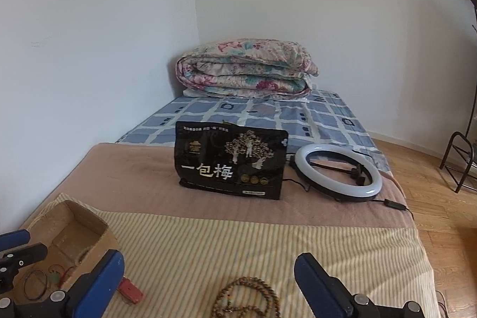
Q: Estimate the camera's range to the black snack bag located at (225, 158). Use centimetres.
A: 44.3 centimetres
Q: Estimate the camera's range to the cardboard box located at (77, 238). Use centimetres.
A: 38.6 centimetres
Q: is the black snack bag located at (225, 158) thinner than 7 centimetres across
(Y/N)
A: N
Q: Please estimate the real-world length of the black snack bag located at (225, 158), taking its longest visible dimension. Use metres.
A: 0.231 metres
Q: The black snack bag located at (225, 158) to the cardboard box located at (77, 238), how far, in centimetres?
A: 35.4 centimetres
